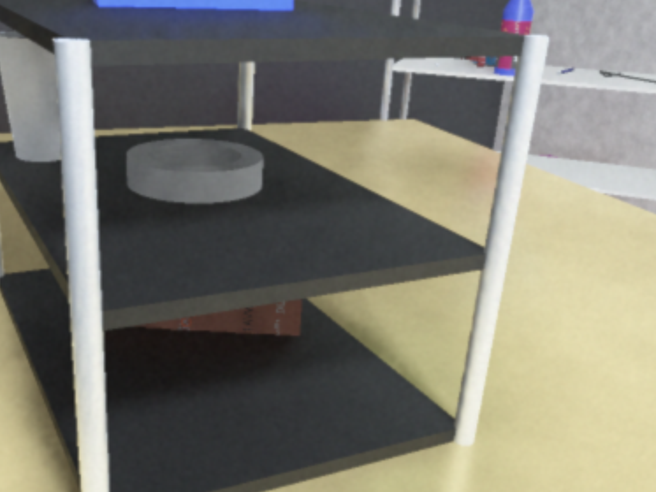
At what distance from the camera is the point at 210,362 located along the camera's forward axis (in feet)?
2.069

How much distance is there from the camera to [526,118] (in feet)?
1.609

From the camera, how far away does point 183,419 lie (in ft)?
1.803

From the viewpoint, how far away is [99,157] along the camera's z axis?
693 mm

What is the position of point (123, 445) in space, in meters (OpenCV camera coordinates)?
(-0.139, 0.137, 0.512)

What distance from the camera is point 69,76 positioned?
1.127 feet

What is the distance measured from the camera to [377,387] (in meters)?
0.617

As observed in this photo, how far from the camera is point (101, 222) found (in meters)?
0.528

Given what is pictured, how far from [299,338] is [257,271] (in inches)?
9.12

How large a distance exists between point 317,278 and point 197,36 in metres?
0.156

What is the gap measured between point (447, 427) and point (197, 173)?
26.4 centimetres

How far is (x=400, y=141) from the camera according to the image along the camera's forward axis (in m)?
1.527

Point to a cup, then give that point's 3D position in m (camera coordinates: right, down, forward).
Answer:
(30, 95), at (-0.251, -0.127, 0.640)

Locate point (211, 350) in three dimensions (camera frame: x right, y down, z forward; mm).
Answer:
(-99, 89, 651)
